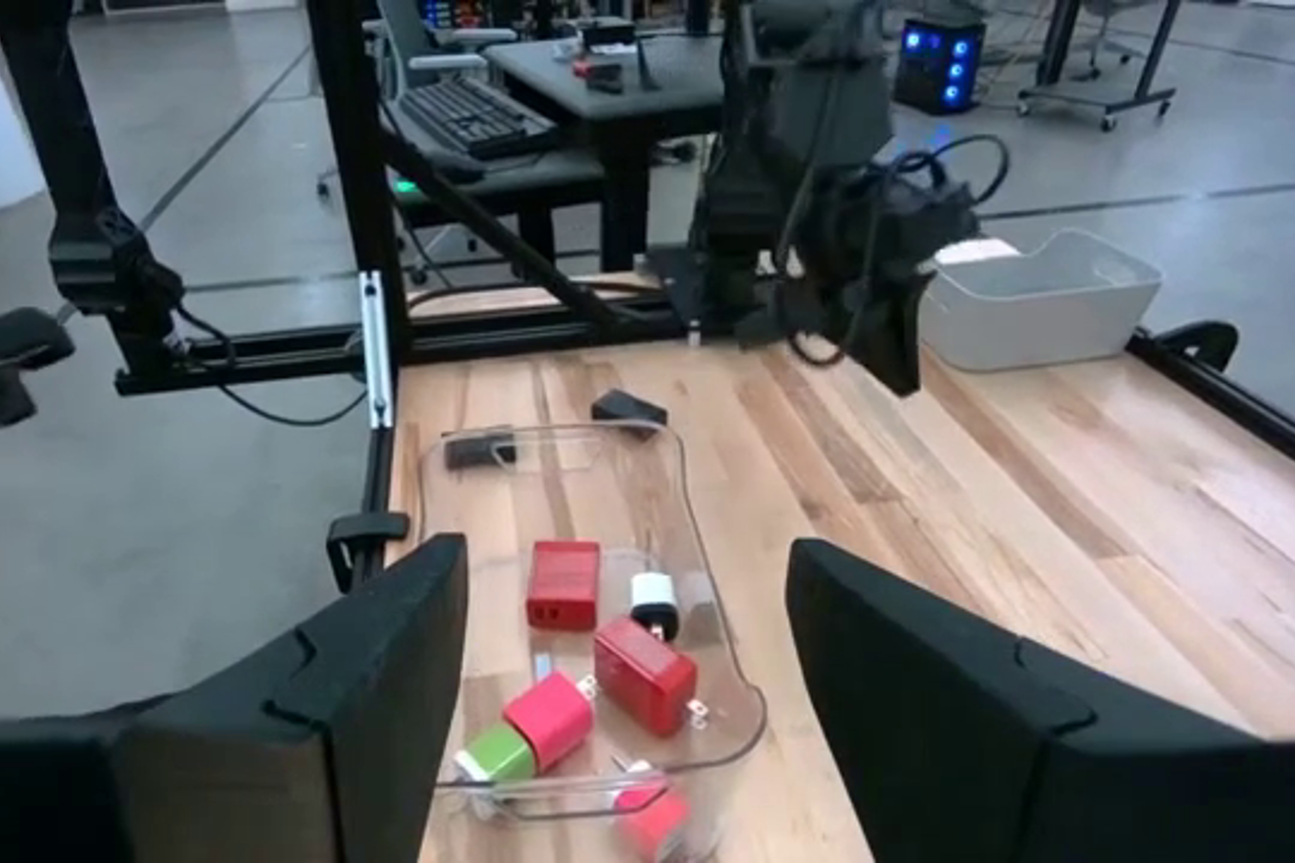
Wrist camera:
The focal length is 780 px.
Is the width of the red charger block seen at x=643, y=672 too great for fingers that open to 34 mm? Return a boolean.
True
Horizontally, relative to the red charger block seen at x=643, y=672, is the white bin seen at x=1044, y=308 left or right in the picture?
right
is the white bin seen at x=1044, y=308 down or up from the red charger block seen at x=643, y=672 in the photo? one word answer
up
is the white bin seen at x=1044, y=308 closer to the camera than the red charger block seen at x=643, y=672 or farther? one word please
farther
